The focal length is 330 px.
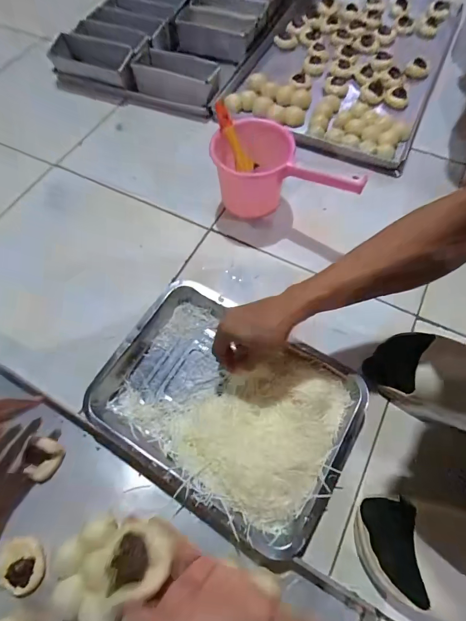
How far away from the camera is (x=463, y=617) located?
0.353 metres

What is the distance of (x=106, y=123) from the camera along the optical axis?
75.8cm

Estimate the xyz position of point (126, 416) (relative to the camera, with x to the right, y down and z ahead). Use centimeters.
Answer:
(-15.5, 15.4, 47.4)

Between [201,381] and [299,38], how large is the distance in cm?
95.3

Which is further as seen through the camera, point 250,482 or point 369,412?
point 369,412

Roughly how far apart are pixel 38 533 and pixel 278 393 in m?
0.364

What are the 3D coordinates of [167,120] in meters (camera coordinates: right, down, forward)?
(-0.158, -0.456, 0.787)

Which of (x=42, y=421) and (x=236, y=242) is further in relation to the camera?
(x=236, y=242)

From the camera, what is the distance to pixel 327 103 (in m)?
0.744

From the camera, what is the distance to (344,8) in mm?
918

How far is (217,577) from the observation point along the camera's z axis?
277mm

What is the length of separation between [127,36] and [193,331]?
76.2 centimetres

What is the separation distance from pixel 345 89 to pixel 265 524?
35.89 inches

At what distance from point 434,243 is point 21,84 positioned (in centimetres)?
153.9

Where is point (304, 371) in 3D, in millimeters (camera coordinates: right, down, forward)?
(105, 89, 479)

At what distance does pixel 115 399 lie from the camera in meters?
0.486

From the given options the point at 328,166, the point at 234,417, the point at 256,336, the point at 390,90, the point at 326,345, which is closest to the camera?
the point at 256,336

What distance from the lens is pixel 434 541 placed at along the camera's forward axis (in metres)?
0.364

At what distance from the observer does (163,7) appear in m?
0.887

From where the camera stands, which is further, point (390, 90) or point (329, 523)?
point (390, 90)

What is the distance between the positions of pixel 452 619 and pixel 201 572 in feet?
0.963

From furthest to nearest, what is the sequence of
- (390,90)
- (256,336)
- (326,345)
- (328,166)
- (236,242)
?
(390,90), (328,166), (236,242), (326,345), (256,336)

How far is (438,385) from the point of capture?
440 mm
